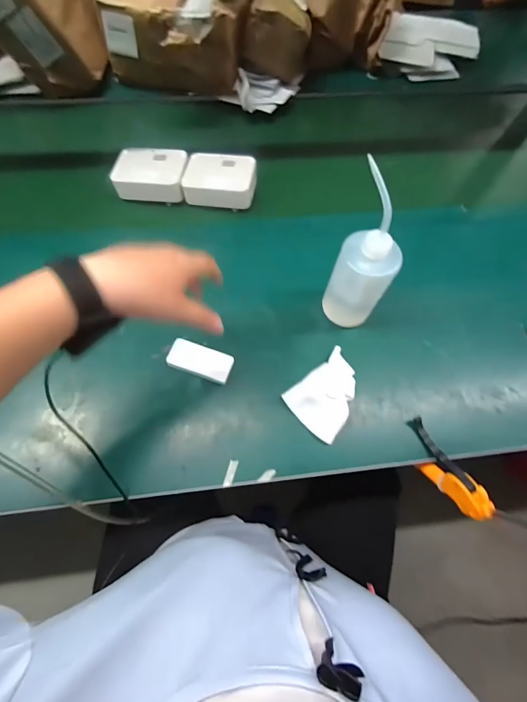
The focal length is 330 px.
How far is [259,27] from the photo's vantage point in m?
0.662

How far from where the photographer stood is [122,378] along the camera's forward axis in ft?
1.566

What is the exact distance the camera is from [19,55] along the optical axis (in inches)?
25.39

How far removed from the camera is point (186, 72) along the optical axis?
2.414ft

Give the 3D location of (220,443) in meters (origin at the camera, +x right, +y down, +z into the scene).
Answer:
(-0.059, 0.123, 0.452)

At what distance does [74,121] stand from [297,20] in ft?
1.867

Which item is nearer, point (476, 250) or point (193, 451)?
point (193, 451)

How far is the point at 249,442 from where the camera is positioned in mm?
457

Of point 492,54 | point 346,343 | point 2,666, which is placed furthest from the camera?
point 492,54

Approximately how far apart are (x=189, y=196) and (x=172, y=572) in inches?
22.33

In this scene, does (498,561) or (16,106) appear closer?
(16,106)

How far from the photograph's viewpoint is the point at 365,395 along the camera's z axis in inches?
18.99

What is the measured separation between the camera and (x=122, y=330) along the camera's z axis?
1.588ft

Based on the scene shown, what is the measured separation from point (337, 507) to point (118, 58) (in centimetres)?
107.7

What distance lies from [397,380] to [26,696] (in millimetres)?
476

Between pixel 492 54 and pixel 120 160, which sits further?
pixel 492 54

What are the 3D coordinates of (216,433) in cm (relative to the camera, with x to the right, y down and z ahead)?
(-6.5, 11.2, 45.7)

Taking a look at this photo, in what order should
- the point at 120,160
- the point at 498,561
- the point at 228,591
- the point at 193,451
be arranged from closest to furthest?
the point at 228,591 → the point at 193,451 → the point at 120,160 → the point at 498,561

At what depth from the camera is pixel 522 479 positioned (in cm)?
102.3

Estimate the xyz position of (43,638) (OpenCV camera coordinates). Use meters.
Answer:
(-0.133, 0.173, 0.208)

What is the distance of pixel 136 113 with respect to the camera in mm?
745

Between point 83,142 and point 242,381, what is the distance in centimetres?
80.0

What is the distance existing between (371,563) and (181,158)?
0.834m
